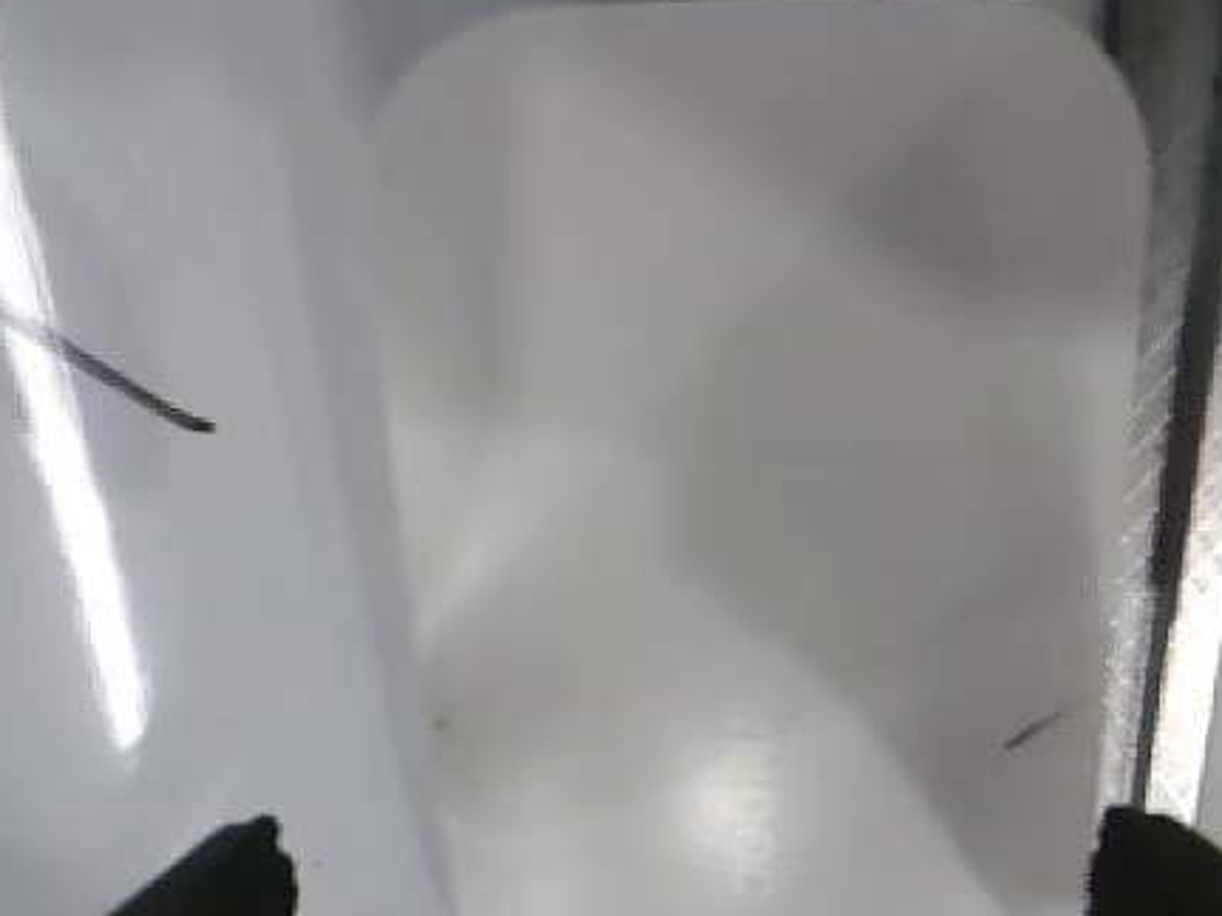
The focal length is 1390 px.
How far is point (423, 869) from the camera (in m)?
0.18
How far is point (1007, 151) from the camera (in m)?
0.10
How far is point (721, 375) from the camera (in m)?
0.11
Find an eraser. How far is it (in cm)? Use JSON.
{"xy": [764, 611], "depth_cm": 12.1}
